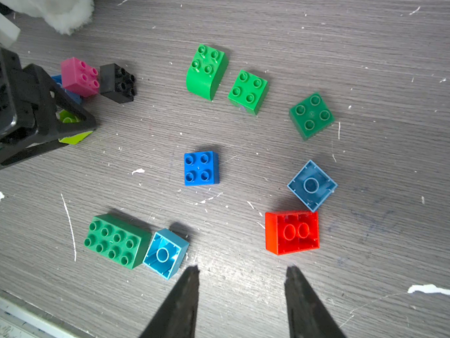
Prompt: how far ahead of the gripper tips is the lime lego brick at (248, 94) along its axis
Response: 0.156 meters

Prompt: how far ahead of the gripper tips is the green brick at (115, 238) along its axis
Response: 0.104 meters

Prompt: how far ahead of the gripper tips is the blue brick at (313, 185) along its axis
Response: 0.102 meters

